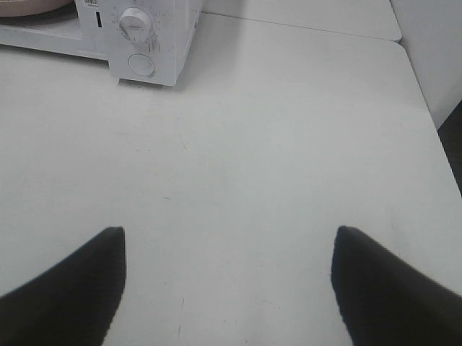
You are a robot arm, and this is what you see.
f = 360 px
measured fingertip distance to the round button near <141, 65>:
42.3 cm
